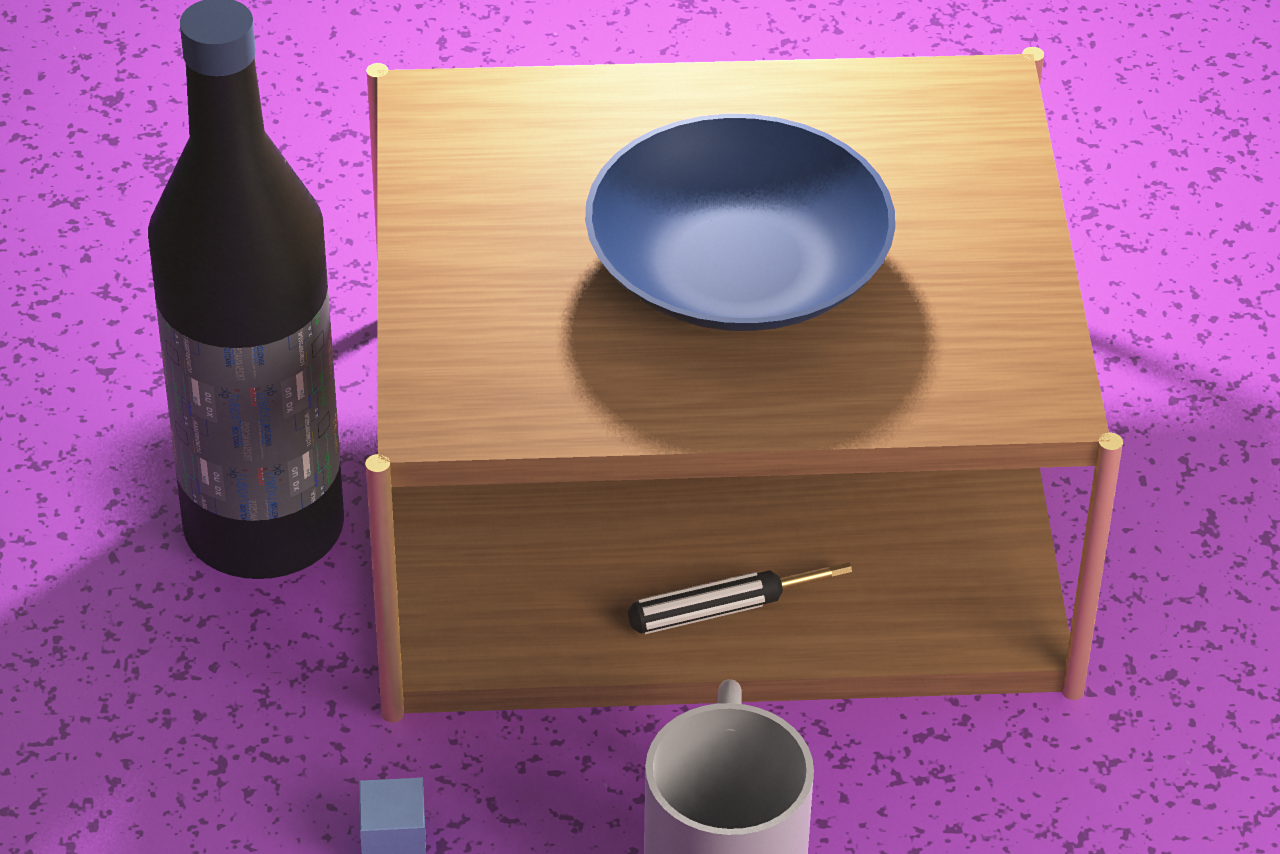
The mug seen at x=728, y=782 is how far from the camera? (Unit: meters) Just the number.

1.52

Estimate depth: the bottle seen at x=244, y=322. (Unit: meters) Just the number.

1.54

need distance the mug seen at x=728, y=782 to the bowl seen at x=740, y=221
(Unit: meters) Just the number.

0.25

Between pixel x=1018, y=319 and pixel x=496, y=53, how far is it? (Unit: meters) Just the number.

0.47

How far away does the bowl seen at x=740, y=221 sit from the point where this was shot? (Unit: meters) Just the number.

1.59

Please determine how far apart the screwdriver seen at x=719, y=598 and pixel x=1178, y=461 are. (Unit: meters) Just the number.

0.25

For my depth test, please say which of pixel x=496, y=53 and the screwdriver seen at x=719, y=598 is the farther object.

pixel x=496, y=53

